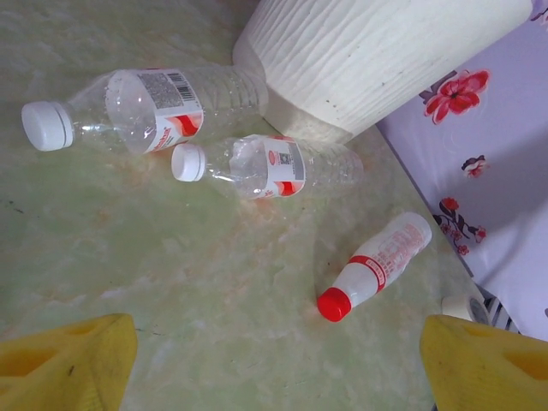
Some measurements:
displacement to the ribbed cream-white round bin at [368, 51], fingertip origin, gripper axes Answer: 8.7 cm to the right, 4.4 cm up and 29.7 cm forward in the gripper frame.
How far in front of the tool tip does the red-capped bottle at [377, 266] sit along the approach axis, ignoring sideways offset? Answer: Estimated 20.8 cm.
To grab the red-capped bottle at [377, 266], do I steer left or right? Answer: Going by the photo, right.
